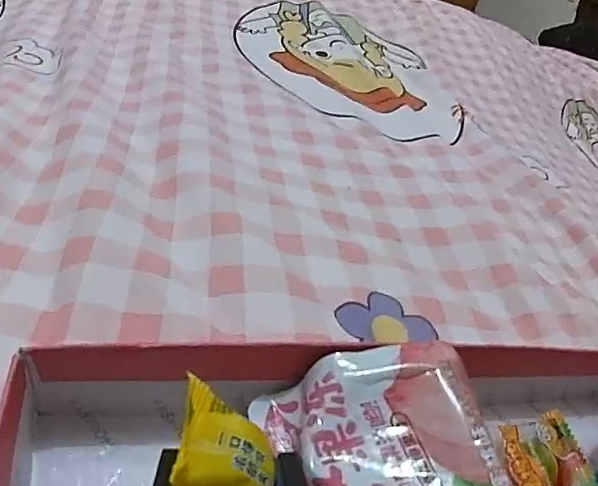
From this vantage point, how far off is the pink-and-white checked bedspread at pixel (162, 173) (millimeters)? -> That's 273 millimeters.
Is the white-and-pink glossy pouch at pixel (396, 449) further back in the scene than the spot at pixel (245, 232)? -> No
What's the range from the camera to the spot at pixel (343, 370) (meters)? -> 0.142 meters or so.
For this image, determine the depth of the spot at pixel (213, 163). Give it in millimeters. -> 289 millimeters or so.
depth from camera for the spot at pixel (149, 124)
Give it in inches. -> Close to 12.5 inches.
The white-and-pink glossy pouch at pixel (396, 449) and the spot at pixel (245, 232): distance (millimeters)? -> Just about 139 millimeters.
